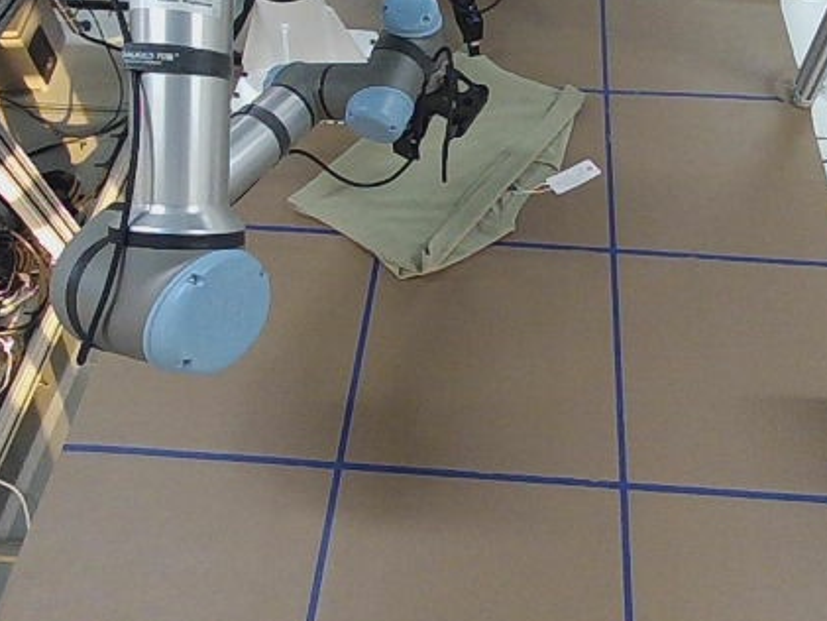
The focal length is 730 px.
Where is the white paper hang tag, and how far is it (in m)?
(574, 175), 1.330 m
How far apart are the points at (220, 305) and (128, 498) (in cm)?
52.4
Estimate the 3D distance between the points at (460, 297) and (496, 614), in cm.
47.0
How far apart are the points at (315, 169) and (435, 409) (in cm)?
52.8
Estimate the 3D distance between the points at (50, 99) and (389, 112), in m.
2.114
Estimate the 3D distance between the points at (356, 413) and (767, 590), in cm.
59.7
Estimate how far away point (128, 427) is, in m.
1.051
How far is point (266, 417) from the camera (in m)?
1.060
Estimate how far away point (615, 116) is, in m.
1.419
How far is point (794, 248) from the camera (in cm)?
123.8
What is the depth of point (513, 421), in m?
1.057
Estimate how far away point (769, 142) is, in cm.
138.6
